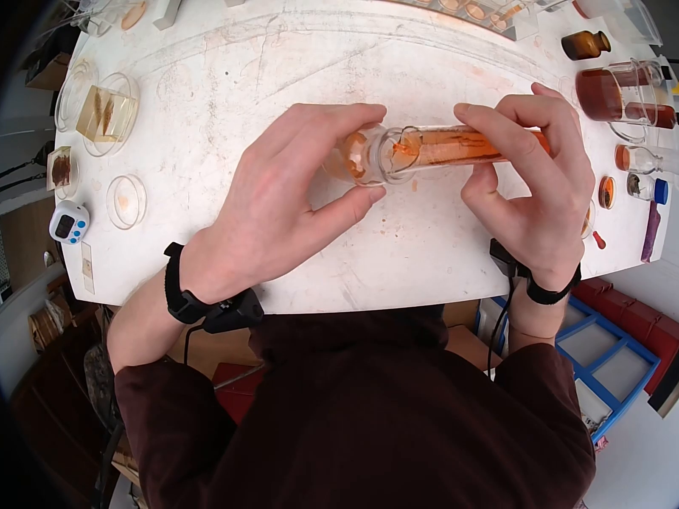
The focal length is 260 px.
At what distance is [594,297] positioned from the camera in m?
0.83

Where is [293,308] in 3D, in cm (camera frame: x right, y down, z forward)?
(-5.1, 5.8, 27.9)

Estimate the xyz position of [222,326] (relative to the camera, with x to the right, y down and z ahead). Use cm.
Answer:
(-11.9, 7.2, 23.7)

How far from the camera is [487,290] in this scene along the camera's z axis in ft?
0.97

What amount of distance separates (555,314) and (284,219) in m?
0.32

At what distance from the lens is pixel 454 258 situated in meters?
0.28

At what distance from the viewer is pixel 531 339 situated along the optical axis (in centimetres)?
28.9

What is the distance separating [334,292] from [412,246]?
0.10 m

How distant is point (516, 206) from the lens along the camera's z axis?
14.5 cm

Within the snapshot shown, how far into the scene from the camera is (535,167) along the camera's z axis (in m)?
0.10

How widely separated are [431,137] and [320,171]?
0.12 metres

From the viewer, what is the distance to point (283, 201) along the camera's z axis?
0.15 metres

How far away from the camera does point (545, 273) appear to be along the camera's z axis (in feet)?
0.54

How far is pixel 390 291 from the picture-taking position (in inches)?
11.10

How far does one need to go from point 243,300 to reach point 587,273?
0.56 meters

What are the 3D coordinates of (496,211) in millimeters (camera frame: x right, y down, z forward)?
(102, -28, 147)
